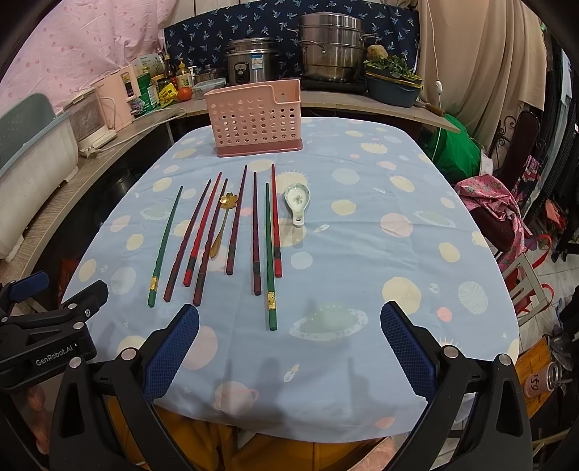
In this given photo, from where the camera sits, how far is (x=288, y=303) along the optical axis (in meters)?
0.22

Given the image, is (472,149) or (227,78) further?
(227,78)

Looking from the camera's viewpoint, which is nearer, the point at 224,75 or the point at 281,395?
the point at 281,395

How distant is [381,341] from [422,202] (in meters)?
0.24

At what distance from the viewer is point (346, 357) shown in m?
0.18

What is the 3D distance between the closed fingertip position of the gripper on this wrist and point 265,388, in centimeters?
9.8

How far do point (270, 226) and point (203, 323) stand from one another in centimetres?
14.6

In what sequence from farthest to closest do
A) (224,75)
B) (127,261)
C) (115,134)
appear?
1. (224,75)
2. (115,134)
3. (127,261)

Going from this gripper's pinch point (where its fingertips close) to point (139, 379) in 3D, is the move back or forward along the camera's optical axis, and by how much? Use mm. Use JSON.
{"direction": "back", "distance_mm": 74}

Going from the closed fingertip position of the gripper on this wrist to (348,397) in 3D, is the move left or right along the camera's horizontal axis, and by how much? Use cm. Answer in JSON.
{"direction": "right", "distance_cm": 4.8}

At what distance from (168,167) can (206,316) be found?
0.38 metres

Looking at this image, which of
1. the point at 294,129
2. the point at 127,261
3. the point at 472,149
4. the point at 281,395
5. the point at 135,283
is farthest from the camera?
the point at 472,149

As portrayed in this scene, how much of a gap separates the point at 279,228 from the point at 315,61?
2.646 feet

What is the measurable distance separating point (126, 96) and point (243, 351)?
37.09 inches

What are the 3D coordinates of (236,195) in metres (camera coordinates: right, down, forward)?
(-0.086, -0.076, 0.344)

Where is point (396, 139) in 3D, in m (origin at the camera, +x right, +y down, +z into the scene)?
(0.276, -0.271, 0.494)

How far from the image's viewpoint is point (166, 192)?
36.8cm

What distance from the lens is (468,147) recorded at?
71.2 centimetres

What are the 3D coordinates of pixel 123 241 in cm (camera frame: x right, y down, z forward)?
(-27.2, -0.4, 29.0)

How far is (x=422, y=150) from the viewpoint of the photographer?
32.48 inches

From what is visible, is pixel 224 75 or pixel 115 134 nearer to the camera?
pixel 115 134

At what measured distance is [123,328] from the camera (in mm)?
196

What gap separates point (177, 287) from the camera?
0.23 metres

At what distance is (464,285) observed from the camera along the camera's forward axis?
21.4 cm

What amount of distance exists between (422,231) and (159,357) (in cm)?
31.9

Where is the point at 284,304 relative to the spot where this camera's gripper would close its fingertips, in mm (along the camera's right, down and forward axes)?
(-7, 25, 90)

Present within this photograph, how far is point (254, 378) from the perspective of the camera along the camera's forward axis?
170 mm
